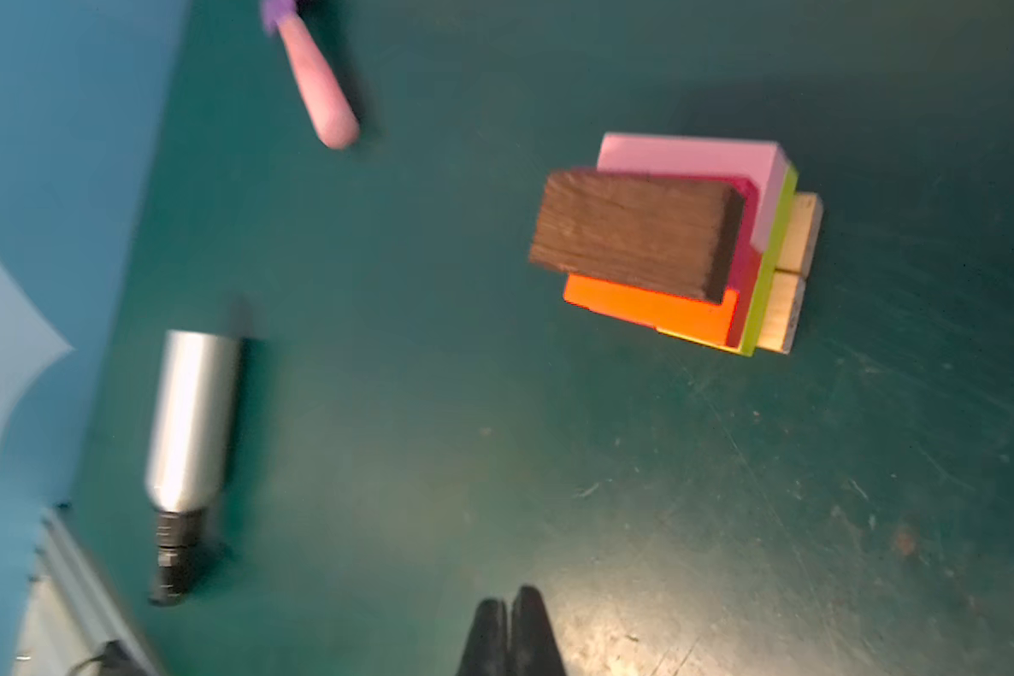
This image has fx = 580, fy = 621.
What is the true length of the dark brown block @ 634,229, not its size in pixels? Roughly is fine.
60 millimeters

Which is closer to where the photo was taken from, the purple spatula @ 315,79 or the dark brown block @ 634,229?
the dark brown block

